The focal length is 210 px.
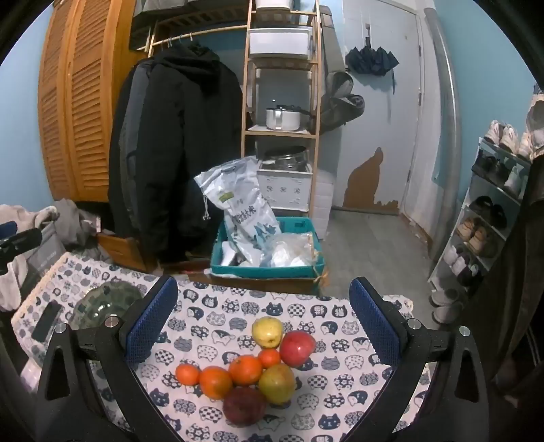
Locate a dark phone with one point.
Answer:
(46, 321)

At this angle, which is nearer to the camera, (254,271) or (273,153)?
(254,271)

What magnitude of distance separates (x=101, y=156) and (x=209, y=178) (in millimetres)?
566

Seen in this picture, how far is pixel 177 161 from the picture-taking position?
2.072 ft

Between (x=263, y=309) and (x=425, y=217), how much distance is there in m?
1.627

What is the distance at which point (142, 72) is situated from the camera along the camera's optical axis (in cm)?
52.9

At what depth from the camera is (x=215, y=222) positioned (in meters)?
0.760

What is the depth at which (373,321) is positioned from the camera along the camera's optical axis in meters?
0.079

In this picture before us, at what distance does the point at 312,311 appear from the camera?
44.6 cm

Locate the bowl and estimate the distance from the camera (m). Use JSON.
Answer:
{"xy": [101, 304], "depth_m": 0.420}

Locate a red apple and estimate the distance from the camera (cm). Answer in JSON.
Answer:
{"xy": [297, 347], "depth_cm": 32.4}

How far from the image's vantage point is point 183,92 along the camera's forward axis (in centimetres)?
57.7

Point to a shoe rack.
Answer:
[490, 221]

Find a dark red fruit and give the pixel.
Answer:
[244,405]

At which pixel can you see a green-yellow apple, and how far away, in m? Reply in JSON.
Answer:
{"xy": [277, 382], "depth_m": 0.265}

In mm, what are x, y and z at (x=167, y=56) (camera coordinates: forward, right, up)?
(504, -331, 563)

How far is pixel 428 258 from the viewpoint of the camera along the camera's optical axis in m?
1.141

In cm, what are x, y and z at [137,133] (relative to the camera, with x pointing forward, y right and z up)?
(57.0, -41.9, 28.9)

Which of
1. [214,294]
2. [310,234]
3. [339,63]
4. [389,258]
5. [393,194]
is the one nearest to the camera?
[214,294]

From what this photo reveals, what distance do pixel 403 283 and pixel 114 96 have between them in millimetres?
1690

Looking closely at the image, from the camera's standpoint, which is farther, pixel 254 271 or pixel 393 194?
pixel 393 194

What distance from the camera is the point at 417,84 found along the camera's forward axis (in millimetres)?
1074

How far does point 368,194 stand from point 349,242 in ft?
1.852
